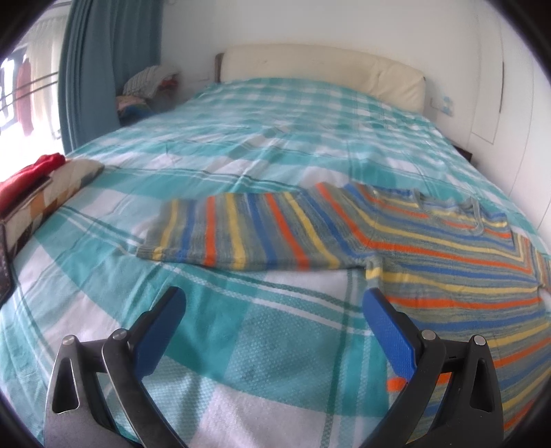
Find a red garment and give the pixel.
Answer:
(31, 176)

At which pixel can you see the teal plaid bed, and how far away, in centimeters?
(276, 145), 46.8 centimeters

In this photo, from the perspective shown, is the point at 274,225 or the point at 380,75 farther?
the point at 380,75

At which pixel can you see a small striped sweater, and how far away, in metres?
(430, 255), 0.203 metres

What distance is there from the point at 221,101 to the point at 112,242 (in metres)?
1.329

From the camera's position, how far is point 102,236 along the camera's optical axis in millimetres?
211

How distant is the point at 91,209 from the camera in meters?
0.258

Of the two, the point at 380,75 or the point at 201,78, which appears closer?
the point at 380,75

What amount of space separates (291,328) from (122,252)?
190mm

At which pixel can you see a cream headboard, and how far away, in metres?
(324, 69), 1.206 metres

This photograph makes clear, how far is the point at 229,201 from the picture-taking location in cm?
26.9

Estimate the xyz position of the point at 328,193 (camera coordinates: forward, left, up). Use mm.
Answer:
(288, -77, 47)

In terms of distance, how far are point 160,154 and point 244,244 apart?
14.76 inches

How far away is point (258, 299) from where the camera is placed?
163mm

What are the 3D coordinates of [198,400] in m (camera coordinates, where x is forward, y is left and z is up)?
(0.095, 0.047, -0.110)

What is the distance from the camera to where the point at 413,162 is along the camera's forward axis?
17.31 inches

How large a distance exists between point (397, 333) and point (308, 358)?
7.8 centimetres

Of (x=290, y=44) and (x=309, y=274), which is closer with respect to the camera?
(x=309, y=274)

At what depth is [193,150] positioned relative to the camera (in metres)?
0.435

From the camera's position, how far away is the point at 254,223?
239mm

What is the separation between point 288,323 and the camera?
0.147 m
